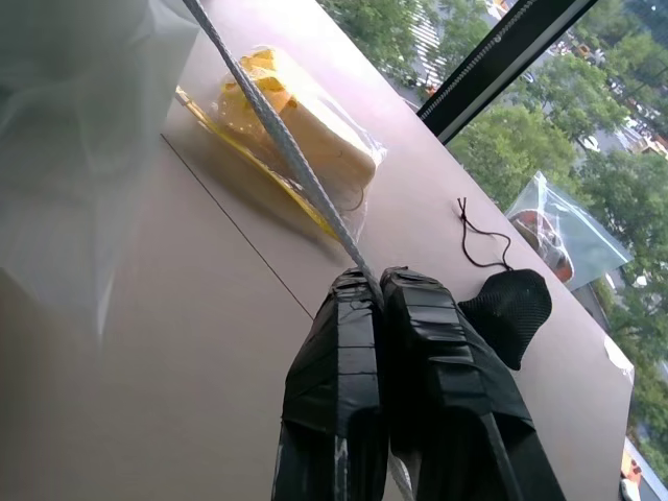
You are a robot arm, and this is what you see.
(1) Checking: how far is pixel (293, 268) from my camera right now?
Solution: about 14.1 inches
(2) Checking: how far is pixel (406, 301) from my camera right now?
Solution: about 2.9 inches
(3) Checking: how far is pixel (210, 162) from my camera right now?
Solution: about 14.5 inches
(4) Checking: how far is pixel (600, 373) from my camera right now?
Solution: about 22.0 inches
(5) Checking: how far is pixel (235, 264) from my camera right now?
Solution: about 12.9 inches
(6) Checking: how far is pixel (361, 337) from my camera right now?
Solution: about 2.5 inches
